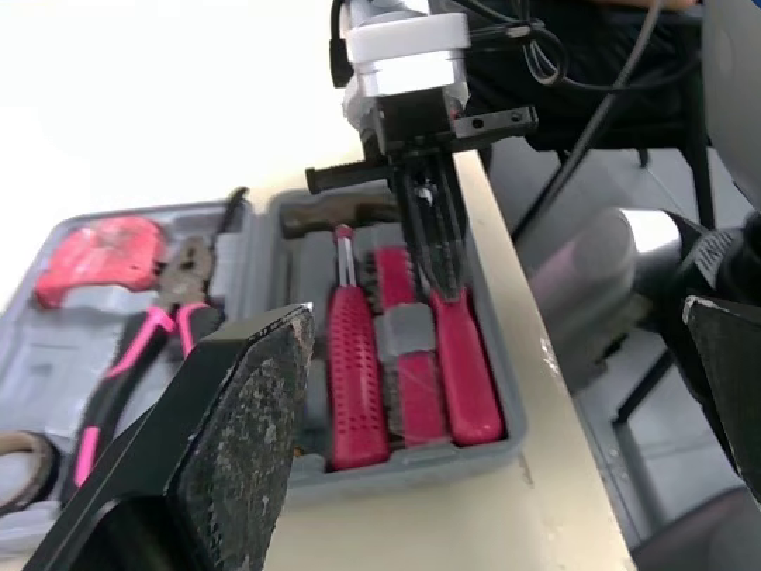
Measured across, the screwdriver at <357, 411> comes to 2.1 cm.
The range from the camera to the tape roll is 21.5 cm.
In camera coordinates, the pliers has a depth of 26.9 cm.
